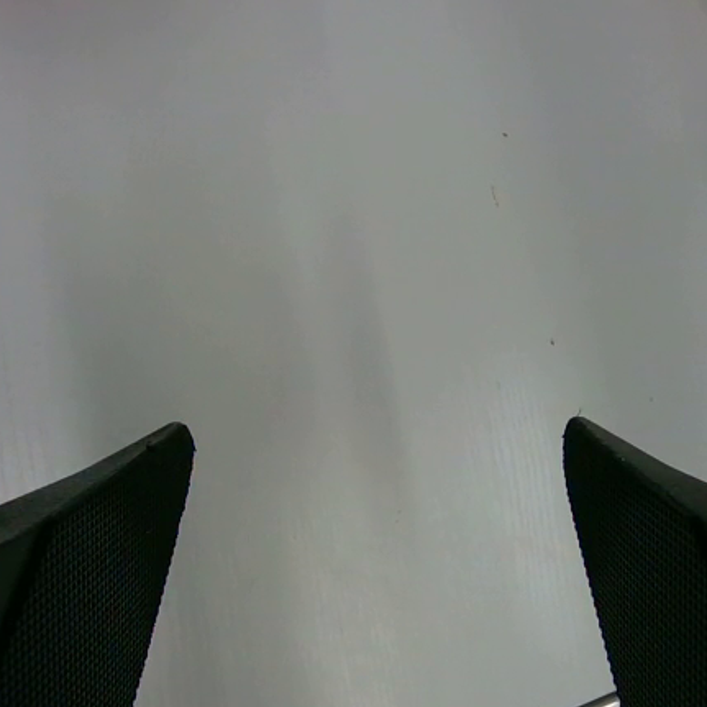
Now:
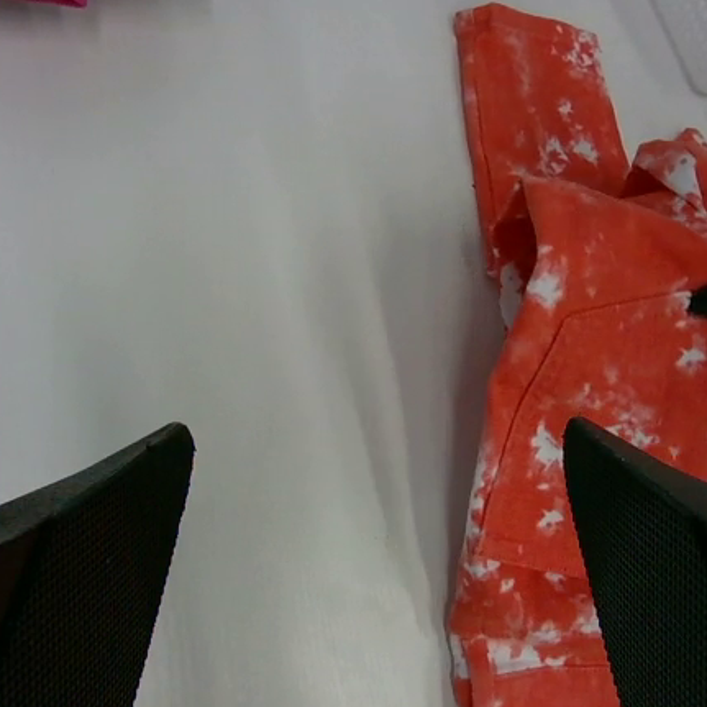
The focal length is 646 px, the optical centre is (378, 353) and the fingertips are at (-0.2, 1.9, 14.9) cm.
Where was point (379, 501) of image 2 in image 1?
[391, 474]
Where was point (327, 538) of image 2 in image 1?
[335, 512]
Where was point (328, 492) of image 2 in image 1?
[339, 463]
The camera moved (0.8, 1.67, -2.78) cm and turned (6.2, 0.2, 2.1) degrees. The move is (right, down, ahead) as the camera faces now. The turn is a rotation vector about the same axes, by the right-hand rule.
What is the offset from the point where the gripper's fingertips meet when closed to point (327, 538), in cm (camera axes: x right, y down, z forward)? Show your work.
Same point in image 1: (335, 512)
Lens distortion: small
With the camera's turn undone = (335, 512) rotated by (-6.2, -0.2, -2.1) degrees = (339, 590)
Shift in y = 590 - 538 = 52 px
Pixels from centre = 590 - 353 = 237 px
Depth = (focal length * move down - pixels from centre * move ahead) / shift = (646 * 1.67 - 237 * (-2.78)) / 52 = (1078.82 - (-658.86)) / 52 = 1737.68 / 52 = 33.4 cm
Right of the camera = (x - centre x) * depth / focal length = (327 - 378) * 33.4 / 646 = -2.6 cm
Down from the camera = (y - centre y) * depth / focal length = (538 - 353) * 33.4 / 646 = 9.6 cm
Offset = (right, down, depth) - fingertips = (-2.6, 9.6, 33.4) - (-0.2, 1.9, 14.9) = (-2.4, 7.7, 18.5) cm
Between the fingers? no
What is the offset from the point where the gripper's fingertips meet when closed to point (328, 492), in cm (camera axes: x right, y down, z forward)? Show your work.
Same point in image 1: (339, 463)
Lens distortion: small
With the camera's turn undone = (339, 463) rotated by (-6.2, -0.2, -2.1) degrees = (341, 538)
Shift in y = 538 - 492 = 46 px
Pixels from centre = 538 - 353 = 185 px
Depth = (focal length * move down - pixels from centre * move ahead) / shift = (646 * 1.67 - 185 * (-2.78)) / 46 = (1078.82 - (-514.3)) / 46 = 1593.12 / 46 = 34.6 cm
Right of the camera = (x - centre x) * depth / focal length = (328 - 378) * 34.6 / 646 = -2.7 cm
Down from the camera = (y - centre y) * depth / focal length = (492 - 353) * 34.6 / 646 = 7.4 cm
Offset = (right, down, depth) - fingertips = (-2.7, 7.4, 34.6) - (-0.2, 1.9, 14.9) = (-2.5, 5.5, 19.7) cm
Between the fingers? no
